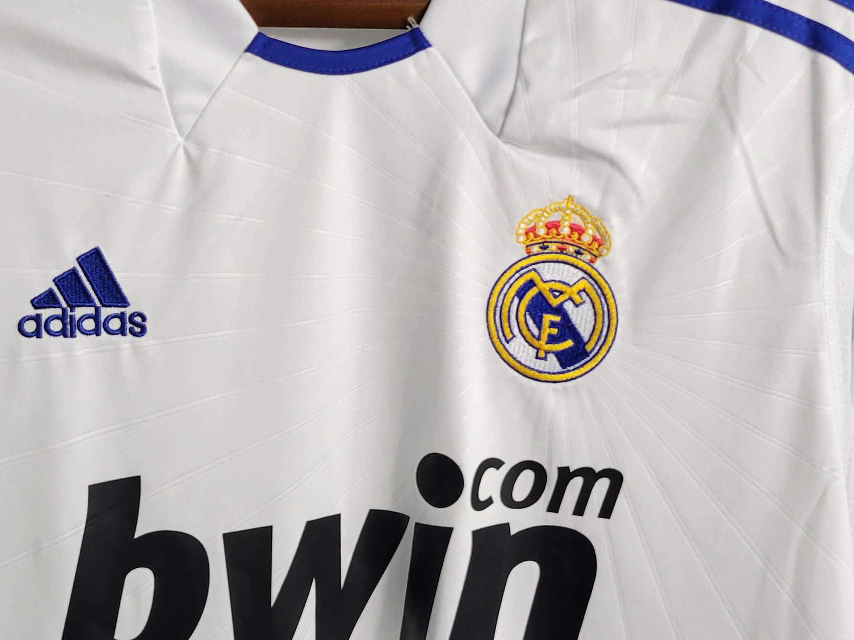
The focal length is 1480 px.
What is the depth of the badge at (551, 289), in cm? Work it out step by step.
Edges: (554, 201), (554, 383)
Physical size ≈ 7.9 cm
Apparent size = 383 − 201 = 182 px
Distance = focal length × physical size ÷ apparent size = 1480 × 7.9 ÷ 182 = 64.2 cm
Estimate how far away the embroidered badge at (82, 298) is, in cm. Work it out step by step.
Edges: (18, 320), (147, 319)
Physical size ≈ 5.6 cm
Apparent size = √((147 − 18)² + (320 − 319)²) = 129 px
Distance = focal length × physical size ÷ apparent size = 1480 × 5.6 ÷ 129 = 64.2 cm
